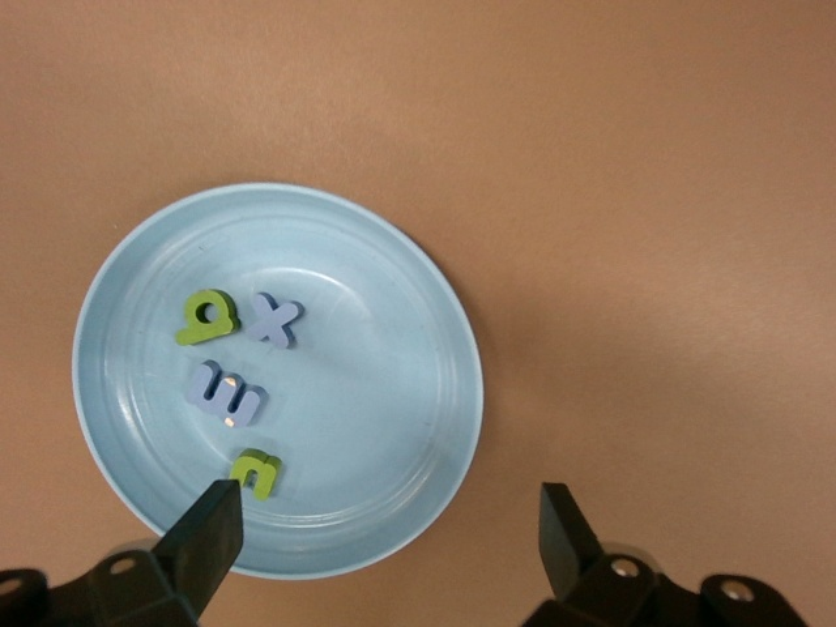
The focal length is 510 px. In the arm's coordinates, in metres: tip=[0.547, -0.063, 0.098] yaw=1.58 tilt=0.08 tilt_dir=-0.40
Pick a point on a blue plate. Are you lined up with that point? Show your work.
Blue plate: pixel (370, 414)
Going straight down, the gripper lands at: (408, 408)
Gap right in the image ≈ -0.020 m
Gap up in the image ≈ -0.004 m
Image right, in the arm's axes = (cos(yaw), sin(yaw)) = (cos(1.58), sin(1.58)) = (-0.009, 1.000)
Image up, in the arm's axes = (-sin(yaw), cos(yaw)) = (-1.000, -0.009)
Move = gap right × image right + gap up × image up = -0.020 × (-0.009, 1.000) + (-0.004) × (-1.000, -0.009) = (0.004, -0.020) m
Target = tip + move = (0.547, -0.063) + (0.004, -0.020) = (0.551, -0.083) m
Distance to move = √(0.004² + (-0.020)²) = 0.02040 m
Lined up (within 0.02 m)? 0.02040 ≥ 0.02, so no
